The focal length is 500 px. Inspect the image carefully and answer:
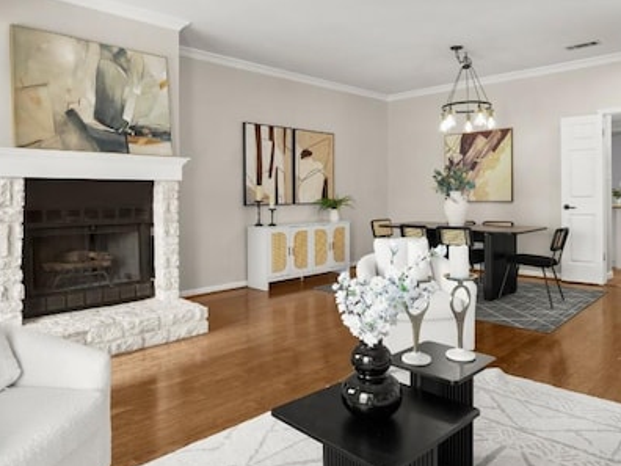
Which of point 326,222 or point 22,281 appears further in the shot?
point 326,222

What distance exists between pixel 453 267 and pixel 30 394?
9.73 ft

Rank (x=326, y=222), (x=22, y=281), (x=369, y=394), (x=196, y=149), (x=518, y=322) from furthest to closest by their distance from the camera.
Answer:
(x=326, y=222) → (x=196, y=149) → (x=518, y=322) → (x=22, y=281) → (x=369, y=394)

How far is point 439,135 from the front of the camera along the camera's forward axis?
308 inches

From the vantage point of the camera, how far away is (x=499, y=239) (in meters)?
5.71

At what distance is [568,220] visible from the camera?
6658 millimetres

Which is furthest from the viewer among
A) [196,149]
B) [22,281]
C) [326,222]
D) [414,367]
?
[326,222]

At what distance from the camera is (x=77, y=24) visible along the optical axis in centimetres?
402

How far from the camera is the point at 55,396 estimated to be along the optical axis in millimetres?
1996

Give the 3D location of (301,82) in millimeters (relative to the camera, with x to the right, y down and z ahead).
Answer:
(-121, -2192, 7049)

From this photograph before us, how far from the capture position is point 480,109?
17.3 ft

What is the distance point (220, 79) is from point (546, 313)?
451 cm

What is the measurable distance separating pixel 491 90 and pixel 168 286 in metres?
5.44

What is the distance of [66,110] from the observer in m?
3.98

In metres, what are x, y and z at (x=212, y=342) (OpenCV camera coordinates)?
(-0.81, 0.90, 4.22)

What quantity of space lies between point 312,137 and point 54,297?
4.20 metres

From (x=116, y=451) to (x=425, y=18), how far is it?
434 centimetres

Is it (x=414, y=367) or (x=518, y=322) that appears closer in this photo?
(x=414, y=367)

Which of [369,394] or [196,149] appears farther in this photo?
[196,149]

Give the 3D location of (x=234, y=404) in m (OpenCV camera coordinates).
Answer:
(-0.45, 1.01, 3.07)

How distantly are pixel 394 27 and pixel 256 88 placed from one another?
219cm

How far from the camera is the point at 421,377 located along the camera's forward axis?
2.36 m

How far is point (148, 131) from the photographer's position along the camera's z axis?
14.6 feet
